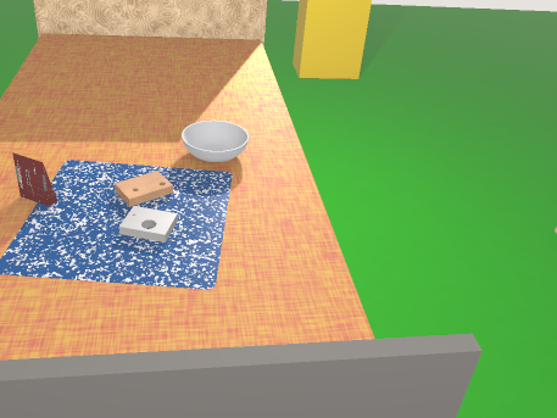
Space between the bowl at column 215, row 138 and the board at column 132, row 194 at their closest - 77 millimeters
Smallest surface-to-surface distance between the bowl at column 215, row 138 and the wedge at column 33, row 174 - 250 millimeters
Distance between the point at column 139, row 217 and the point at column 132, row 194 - 66 millimeters
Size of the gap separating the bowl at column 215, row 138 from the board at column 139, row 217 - 166 millimeters
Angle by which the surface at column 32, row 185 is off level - 90 degrees
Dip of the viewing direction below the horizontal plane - 35 degrees
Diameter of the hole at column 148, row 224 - 23 millimeters
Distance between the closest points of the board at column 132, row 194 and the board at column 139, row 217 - 19 millimeters
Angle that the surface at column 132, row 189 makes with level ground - 1 degree
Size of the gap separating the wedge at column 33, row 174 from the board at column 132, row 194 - 95 millimeters
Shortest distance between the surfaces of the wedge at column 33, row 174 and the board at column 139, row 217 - 133 millimeters
